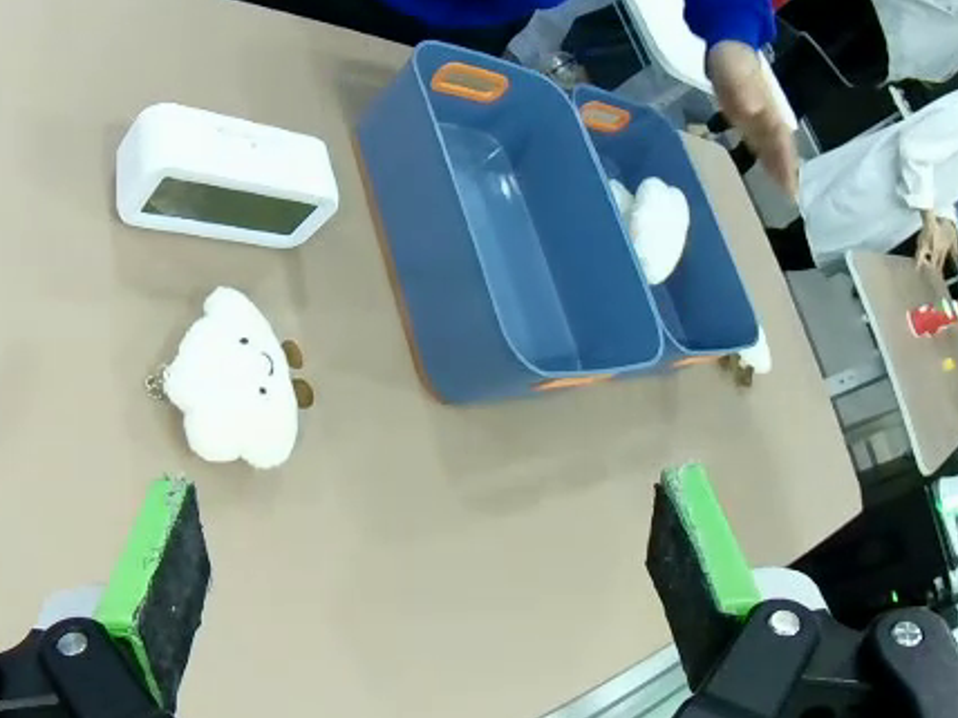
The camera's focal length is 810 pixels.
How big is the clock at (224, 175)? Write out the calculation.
True span ≈ 14.4 cm
Endpoints: (115, 159), (338, 193)
Span in pixels = √((338 − 115)² + (193 − 159)²) = 226 px
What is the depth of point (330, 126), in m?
0.643
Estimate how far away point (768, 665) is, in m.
0.087
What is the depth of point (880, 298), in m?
1.873
